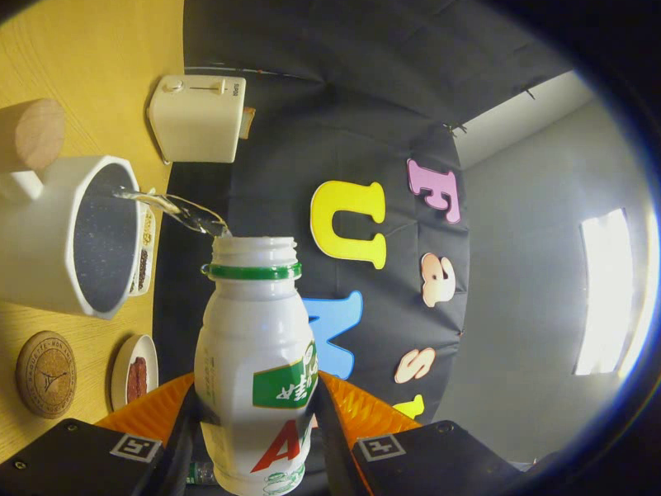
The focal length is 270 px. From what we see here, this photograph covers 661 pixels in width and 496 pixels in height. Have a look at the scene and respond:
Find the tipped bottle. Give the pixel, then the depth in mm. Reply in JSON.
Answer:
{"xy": [256, 357], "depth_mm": 89}

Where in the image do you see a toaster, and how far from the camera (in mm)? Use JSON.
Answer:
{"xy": [198, 118], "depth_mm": 360}

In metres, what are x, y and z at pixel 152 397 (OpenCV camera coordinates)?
(-0.074, 0.076, 0.082)

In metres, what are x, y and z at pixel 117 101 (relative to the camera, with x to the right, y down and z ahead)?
(-0.237, -0.220, 0.206)

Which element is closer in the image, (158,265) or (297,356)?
(297,356)

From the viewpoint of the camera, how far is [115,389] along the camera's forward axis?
0.681ft

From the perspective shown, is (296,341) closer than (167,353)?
Yes

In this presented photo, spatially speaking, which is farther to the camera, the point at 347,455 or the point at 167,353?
the point at 167,353

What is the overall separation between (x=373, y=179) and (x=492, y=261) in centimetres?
110.1

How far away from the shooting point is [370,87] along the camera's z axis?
37.38 inches

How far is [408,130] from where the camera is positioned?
1.139m

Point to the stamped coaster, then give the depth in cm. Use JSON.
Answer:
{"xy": [46, 374], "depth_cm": 8.9}

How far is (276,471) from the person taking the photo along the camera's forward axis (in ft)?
0.288

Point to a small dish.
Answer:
[132,366]

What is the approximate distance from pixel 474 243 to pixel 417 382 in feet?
3.458

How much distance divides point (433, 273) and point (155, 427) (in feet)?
3.604

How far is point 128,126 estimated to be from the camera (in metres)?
0.270

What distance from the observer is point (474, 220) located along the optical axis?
1.567 meters

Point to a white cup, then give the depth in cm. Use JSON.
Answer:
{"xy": [33, 233], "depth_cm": 4.5}

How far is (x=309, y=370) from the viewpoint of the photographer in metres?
0.103

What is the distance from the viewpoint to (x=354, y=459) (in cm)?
6.0

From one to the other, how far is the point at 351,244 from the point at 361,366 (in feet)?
1.531
